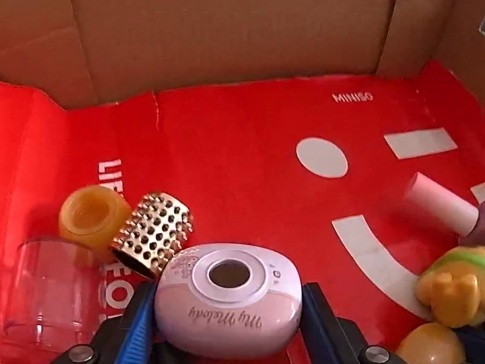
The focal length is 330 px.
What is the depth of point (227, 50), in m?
0.20
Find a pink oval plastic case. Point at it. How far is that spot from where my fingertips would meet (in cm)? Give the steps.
Where the fingertips would meet: at (226, 292), depth ≈ 13.1 cm
Pink oval plastic case: at (228, 306), depth ≈ 9.9 cm
Forward = object depth - fingertip depth = 9.9 - 13.1 = -3.2 cm
Right of the fingertips ≈ 0.1 cm
Down from the fingertips ≈ -0.4 cm
Total distance = sqrt(forward^2 + right^2 + down^2) = sqrt((-3.2)^2 + 0.1^2 + (-0.4)^2) = 3.2 cm
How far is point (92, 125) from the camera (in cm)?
19.0
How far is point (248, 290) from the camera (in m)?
0.10
